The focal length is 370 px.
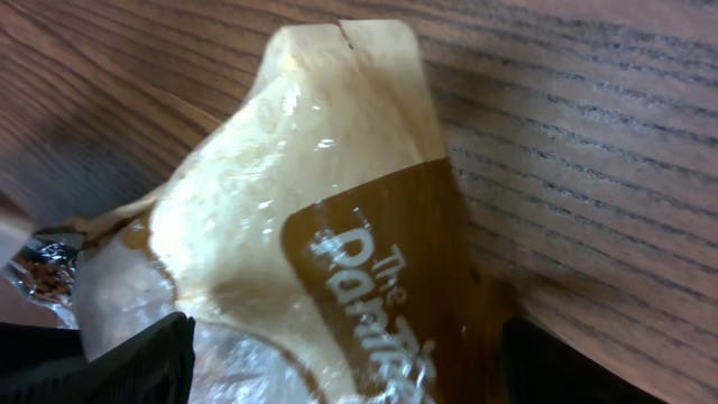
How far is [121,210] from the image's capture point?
152 mm

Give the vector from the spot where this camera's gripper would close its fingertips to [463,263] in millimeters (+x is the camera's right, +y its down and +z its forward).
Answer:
(35, -15, 21)

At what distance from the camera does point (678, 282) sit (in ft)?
0.329

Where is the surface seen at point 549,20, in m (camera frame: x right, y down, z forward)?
(0.054, -0.051, 0.102)

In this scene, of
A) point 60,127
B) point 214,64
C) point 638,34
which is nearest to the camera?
point 638,34

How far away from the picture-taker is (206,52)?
5.48 inches

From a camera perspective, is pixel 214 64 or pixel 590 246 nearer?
pixel 590 246

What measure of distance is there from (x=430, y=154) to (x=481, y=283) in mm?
45

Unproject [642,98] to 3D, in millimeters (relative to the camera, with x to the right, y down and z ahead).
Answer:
(77, -28, 97)

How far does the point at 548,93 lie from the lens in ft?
0.342

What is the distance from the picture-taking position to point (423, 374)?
3.91 inches

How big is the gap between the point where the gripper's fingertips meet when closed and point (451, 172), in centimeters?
5.7

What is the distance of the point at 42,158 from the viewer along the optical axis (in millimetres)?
178

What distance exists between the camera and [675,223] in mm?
99

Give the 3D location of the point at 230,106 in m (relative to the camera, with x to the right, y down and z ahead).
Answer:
(-0.048, -0.036, 0.139)

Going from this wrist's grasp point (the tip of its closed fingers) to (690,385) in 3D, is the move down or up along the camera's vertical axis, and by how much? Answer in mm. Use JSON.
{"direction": "down", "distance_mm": 18}

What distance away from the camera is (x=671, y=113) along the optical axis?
9.6 cm

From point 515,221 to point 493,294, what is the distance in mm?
25

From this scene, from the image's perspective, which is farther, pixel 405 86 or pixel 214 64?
pixel 214 64

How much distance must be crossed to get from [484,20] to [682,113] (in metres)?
0.058

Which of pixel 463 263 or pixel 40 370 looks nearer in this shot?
pixel 463 263

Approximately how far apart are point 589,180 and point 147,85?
16.6 centimetres

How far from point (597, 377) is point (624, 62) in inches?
3.24

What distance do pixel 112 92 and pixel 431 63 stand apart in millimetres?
137

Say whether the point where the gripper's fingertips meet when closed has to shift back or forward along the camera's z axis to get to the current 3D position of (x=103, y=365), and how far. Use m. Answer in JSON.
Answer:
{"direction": "back", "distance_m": 0.029}

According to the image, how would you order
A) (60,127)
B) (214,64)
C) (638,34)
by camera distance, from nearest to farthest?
(638,34) < (214,64) < (60,127)

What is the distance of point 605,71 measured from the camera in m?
0.099
